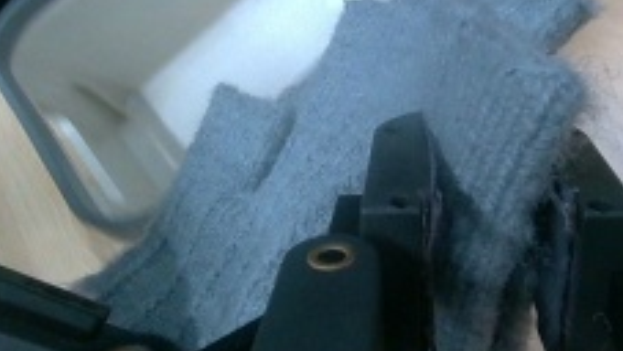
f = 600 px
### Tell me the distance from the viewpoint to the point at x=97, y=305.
10.5cm

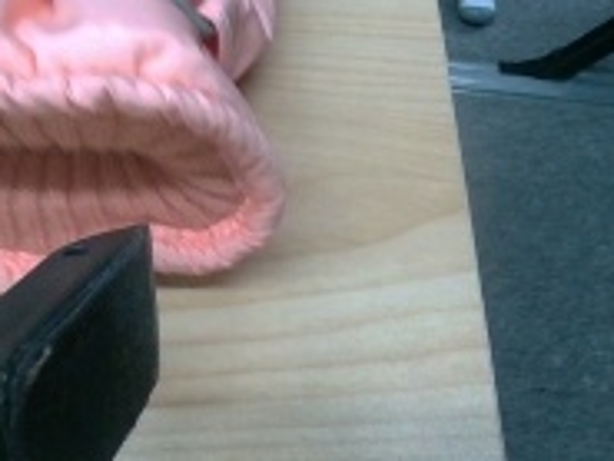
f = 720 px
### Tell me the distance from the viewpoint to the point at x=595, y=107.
121.8cm

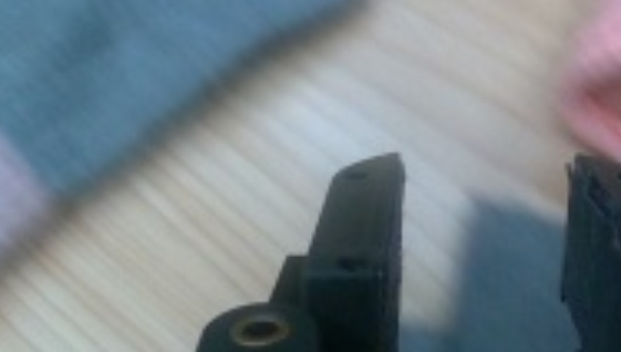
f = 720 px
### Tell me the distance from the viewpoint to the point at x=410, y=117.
18.9cm

